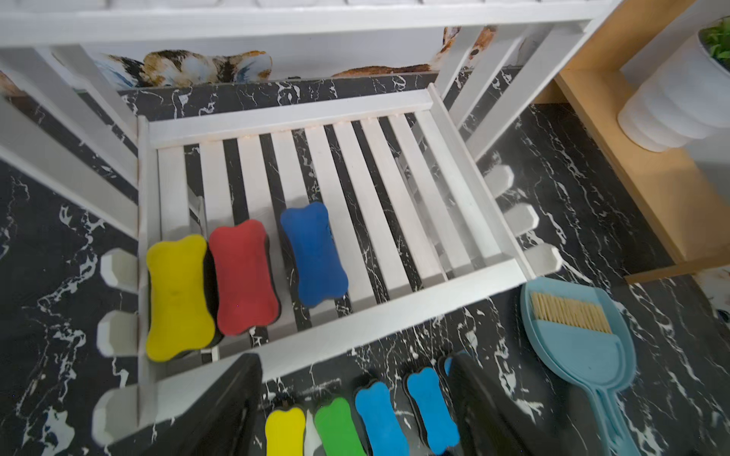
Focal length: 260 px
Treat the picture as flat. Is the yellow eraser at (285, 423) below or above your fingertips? below
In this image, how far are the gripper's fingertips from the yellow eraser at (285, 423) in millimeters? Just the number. 221
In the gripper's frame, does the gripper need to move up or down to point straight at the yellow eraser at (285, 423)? down
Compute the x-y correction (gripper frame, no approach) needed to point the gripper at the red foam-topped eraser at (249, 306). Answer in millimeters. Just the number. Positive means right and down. -69, 31
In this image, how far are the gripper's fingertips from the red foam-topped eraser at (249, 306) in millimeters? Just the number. 98
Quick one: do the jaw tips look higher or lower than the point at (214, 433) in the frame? higher
